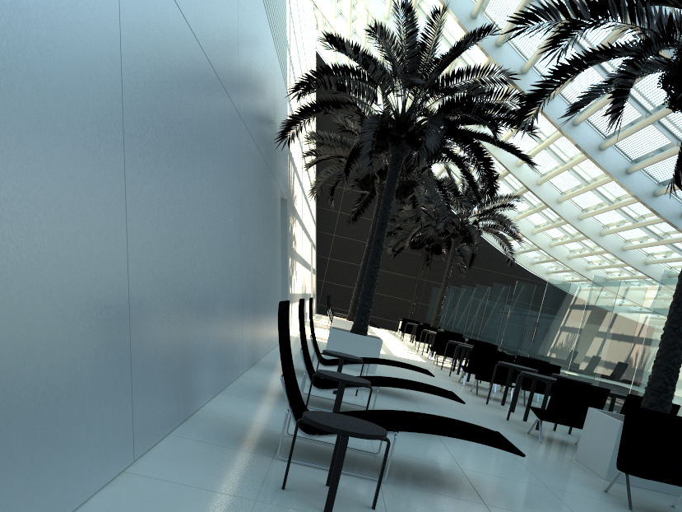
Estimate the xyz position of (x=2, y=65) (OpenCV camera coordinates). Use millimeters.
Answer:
(-1282, -708, 2876)

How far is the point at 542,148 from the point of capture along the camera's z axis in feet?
75.1

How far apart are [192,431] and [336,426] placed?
169 cm

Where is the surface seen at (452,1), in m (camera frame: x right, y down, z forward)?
(2.89, -6.47, 20.02)

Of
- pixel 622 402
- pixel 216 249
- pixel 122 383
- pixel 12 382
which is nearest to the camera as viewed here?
pixel 12 382

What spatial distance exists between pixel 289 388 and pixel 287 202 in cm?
1259

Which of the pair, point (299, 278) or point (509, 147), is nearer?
point (509, 147)

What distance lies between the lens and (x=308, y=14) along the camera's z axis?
3051cm

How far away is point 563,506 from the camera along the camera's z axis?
5.70 metres

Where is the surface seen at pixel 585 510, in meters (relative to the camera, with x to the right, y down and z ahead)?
(2.04, 2.10, 5.72)

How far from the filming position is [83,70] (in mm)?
3773

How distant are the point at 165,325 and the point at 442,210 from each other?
14410 millimetres

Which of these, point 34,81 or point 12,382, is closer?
point 12,382

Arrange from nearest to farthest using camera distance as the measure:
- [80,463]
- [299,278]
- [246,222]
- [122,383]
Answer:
1. [80,463]
2. [122,383]
3. [246,222]
4. [299,278]

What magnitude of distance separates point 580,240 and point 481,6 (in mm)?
11984

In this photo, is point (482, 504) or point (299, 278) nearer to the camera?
point (482, 504)

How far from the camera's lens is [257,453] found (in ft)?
17.2

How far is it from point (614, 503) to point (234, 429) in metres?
3.50

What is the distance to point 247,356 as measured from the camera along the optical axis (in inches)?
385

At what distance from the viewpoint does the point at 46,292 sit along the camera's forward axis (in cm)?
314

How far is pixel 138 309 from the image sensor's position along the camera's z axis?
456cm

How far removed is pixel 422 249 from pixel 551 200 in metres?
10.2

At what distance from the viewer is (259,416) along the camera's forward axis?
665 centimetres
